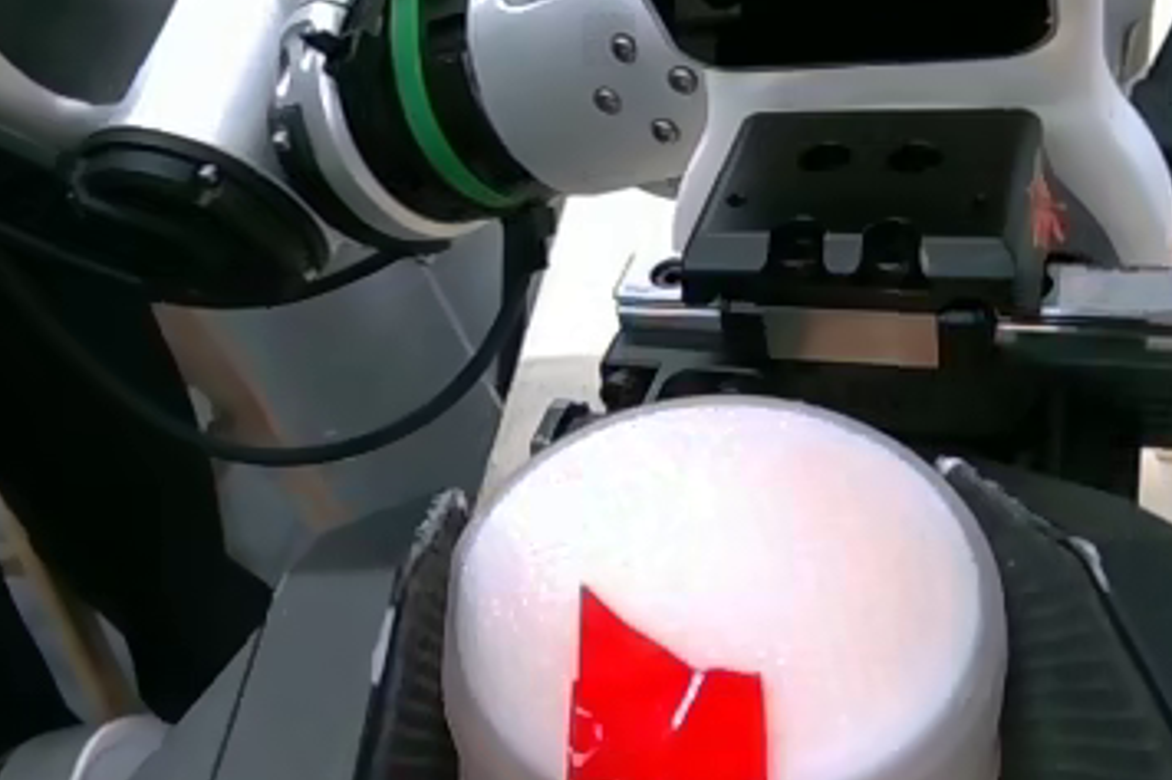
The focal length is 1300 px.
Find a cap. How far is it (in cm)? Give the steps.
Position in the image: (725, 663)
Endpoints: (445, 687), (996, 725)
Span in the image = √((996 − 445)² + (725 − 687)²) = 552 px
True span ≈ 3.4 cm
Distance from the camera = focal length × true span ÷ span in the image = 1300 × 3.4 ÷ 552 = 8.0 cm
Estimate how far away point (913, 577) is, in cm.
8.1
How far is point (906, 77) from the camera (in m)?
0.147
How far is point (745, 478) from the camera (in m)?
0.088
